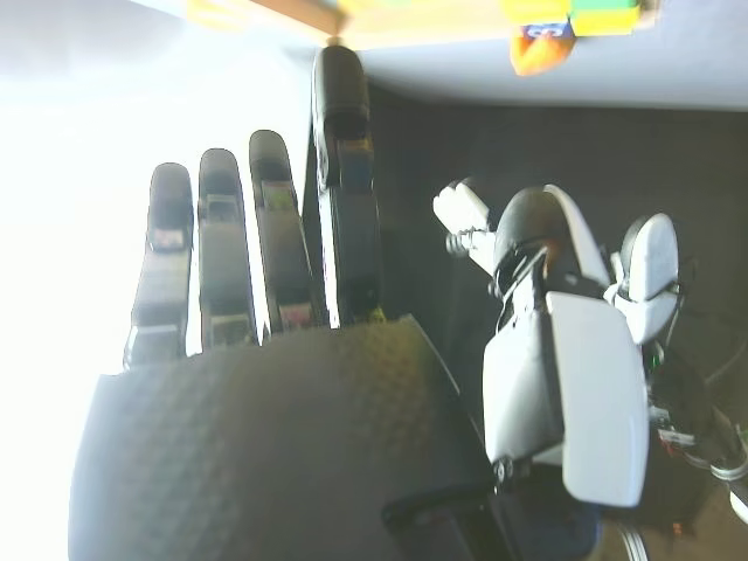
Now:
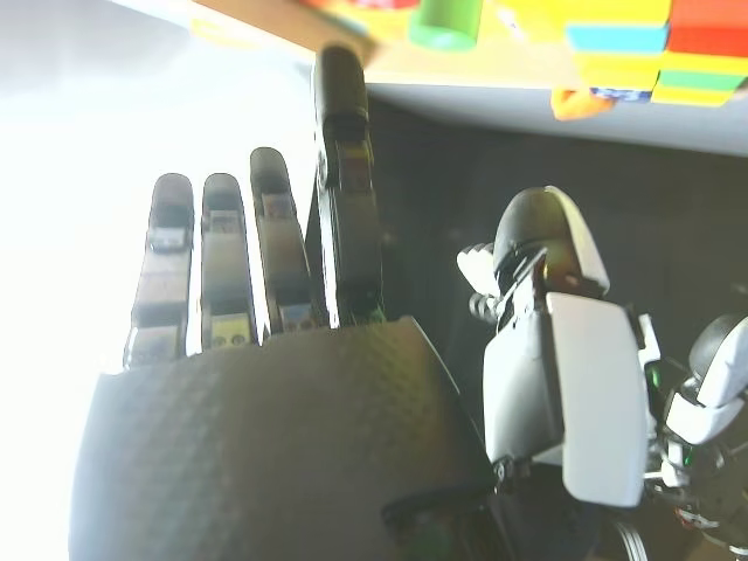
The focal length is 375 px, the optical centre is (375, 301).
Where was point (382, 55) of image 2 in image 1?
[353, 21]
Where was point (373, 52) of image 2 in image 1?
[345, 20]
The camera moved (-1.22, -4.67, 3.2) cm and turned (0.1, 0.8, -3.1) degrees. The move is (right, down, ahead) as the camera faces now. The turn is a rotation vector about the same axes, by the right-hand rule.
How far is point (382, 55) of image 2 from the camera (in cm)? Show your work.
In image 1: (353, 21)
Lens distortion: too large to triangulate
Estimated depth: about 23.9 cm
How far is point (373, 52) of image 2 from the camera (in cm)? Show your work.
In image 1: (345, 20)
Lens distortion: too large to triangulate
Estimated depth: about 24.1 cm
